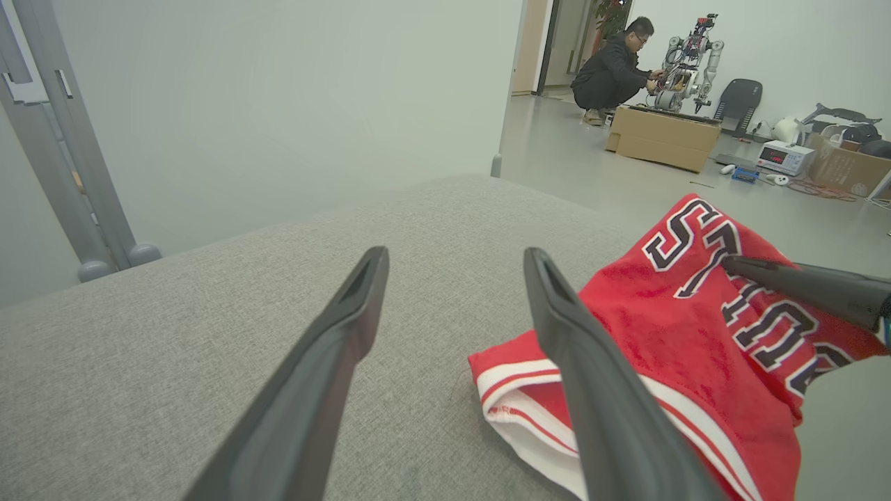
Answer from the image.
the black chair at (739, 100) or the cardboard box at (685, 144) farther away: black chair
